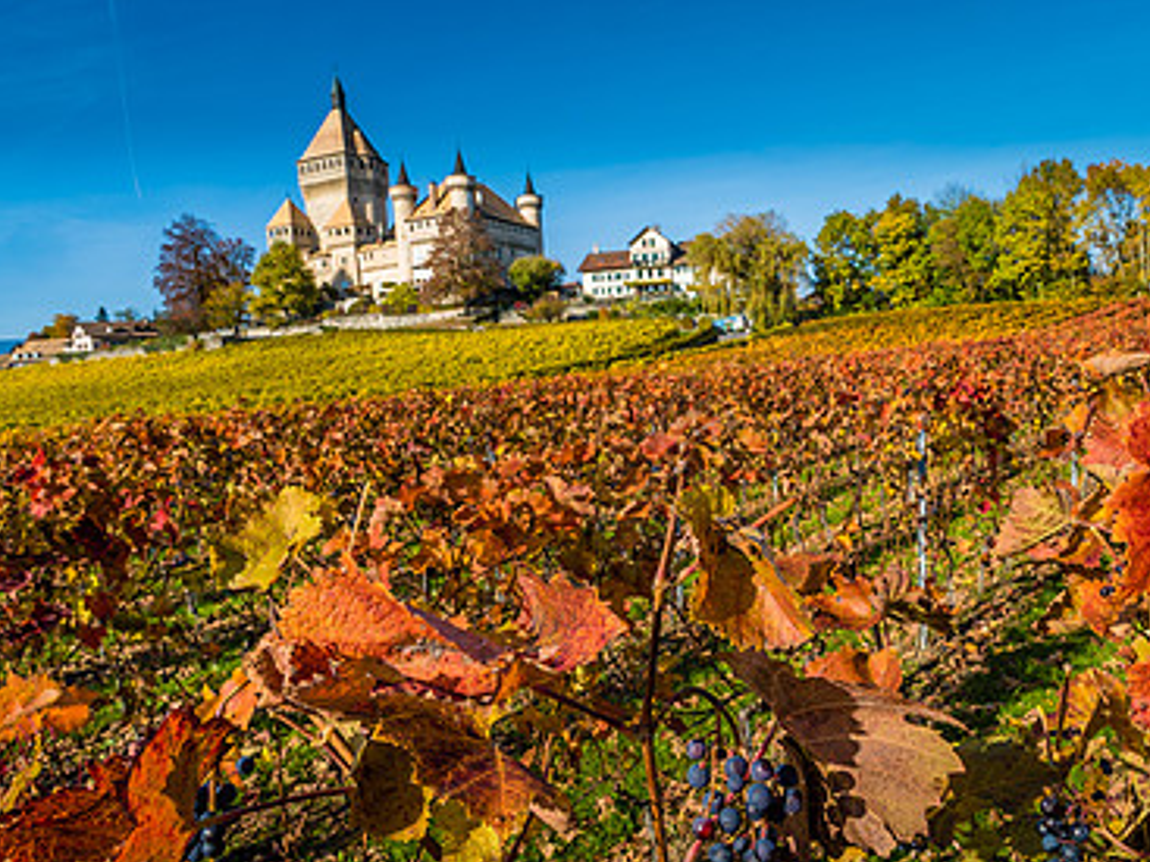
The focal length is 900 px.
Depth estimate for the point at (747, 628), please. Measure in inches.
25.1 in
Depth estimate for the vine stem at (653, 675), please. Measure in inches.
20.5 in
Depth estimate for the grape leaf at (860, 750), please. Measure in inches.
22.2 in
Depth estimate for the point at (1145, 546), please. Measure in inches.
21.0 in
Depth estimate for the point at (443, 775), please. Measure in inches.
20.3 in
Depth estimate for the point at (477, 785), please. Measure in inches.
20.7 in
